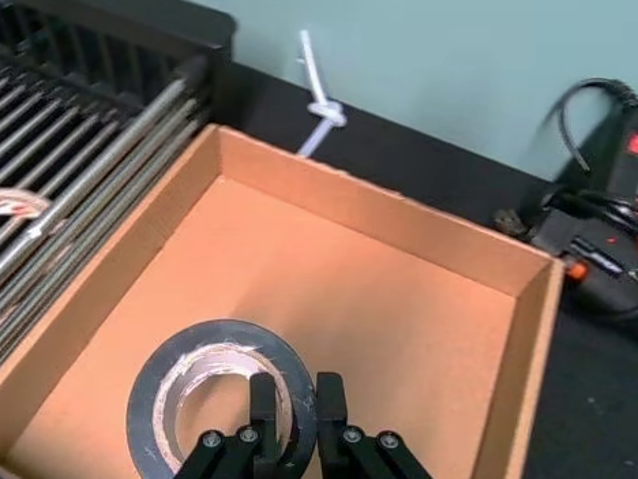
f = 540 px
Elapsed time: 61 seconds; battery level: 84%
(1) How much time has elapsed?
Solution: 61 seconds
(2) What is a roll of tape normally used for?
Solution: Sticking or sealing things
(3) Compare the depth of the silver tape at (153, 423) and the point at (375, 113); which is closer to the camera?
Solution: That would be the silver tape at (153, 423).
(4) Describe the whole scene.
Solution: An open brown cardboard box sits on a black surface, with a roll of grey tape and a black two-fingered gripper at the lower part of the view. A black rack with metal bars is on the left, and dark cables and devices are on the right. A white tie or strip stands near a pale blue-green wall at the back.
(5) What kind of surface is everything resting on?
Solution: Everything rests on a black tabletop in front of a pale blue-green wall.
